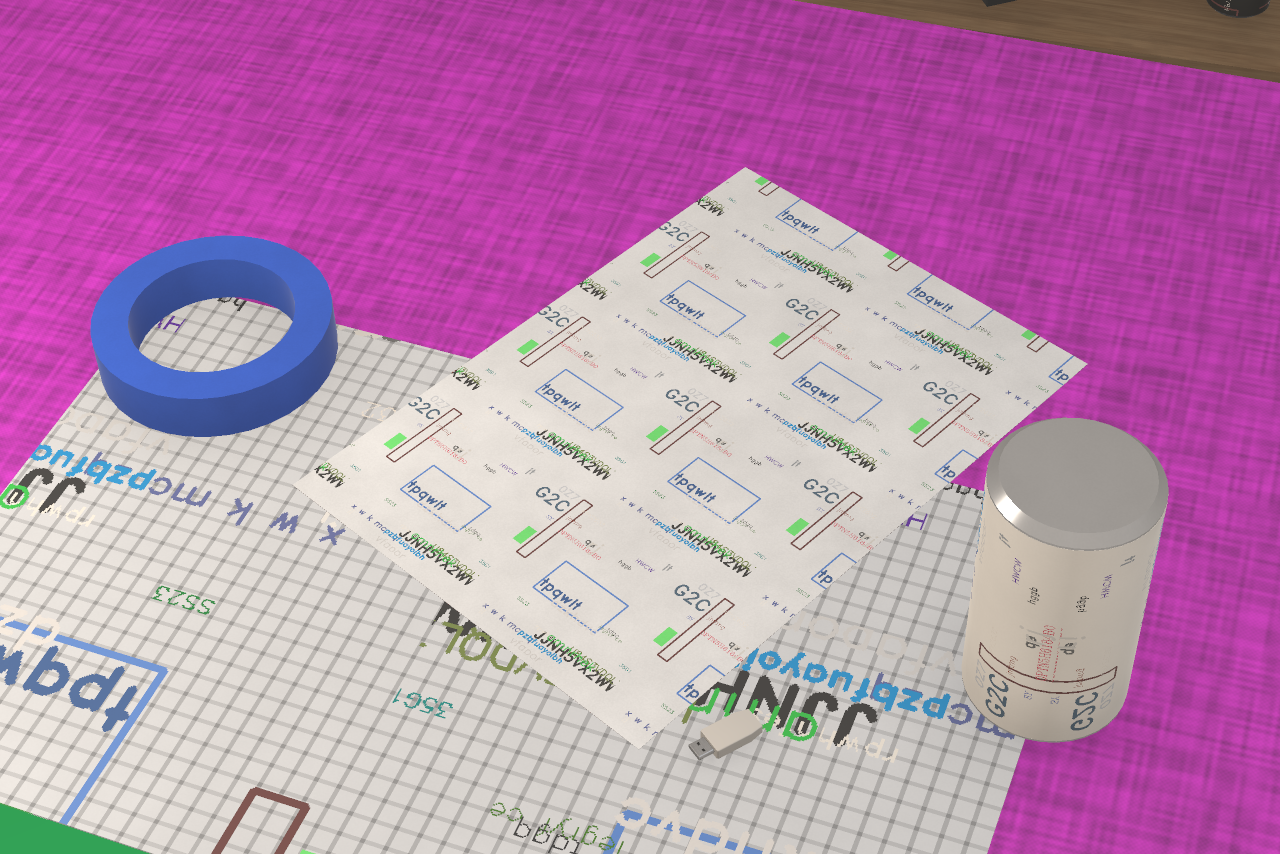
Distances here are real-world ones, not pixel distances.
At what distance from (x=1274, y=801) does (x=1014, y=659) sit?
0.117 m

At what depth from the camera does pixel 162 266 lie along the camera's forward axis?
3.573ft

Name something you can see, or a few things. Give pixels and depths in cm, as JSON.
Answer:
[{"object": "can", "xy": [1061, 577], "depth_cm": 84.4}, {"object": "plug", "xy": [727, 735], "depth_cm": 91.6}]

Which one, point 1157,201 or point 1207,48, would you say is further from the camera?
point 1207,48

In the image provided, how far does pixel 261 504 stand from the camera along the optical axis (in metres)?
1.015

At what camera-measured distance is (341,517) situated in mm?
1008

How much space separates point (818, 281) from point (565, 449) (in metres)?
0.161

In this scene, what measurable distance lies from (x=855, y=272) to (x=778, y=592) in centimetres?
20.4

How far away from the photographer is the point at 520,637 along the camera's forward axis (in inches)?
37.77

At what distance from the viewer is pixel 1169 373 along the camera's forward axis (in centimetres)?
106.3

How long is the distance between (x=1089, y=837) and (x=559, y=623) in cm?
23.1

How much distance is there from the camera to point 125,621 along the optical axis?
3.181ft

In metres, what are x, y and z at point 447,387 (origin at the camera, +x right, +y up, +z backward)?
(-0.088, 0.018, -1.063)

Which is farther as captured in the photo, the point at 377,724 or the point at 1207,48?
the point at 1207,48

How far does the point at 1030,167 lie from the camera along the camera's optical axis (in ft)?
3.830

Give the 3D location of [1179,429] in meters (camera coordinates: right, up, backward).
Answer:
(0.240, -0.001, -1.038)

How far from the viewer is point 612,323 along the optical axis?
3.580 ft

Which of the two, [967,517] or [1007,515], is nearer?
[1007,515]
